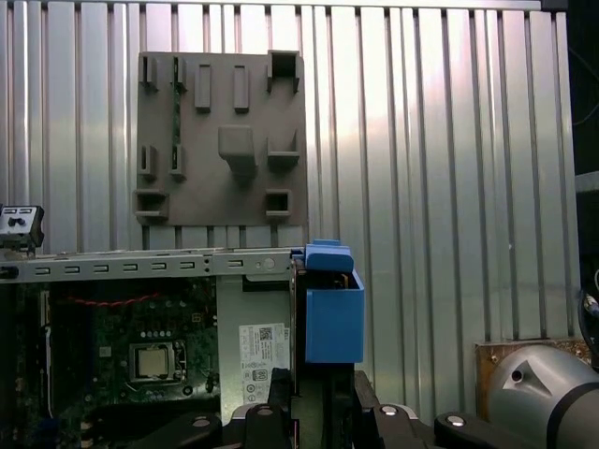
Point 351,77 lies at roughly 19 inches from the camera.
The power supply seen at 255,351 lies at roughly 12 inches from the camera.
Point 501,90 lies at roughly 20 inches from the camera.
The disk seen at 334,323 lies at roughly 5 inches from the camera.
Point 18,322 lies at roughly 17 inches from the camera.
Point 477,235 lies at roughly 19 inches from the camera.
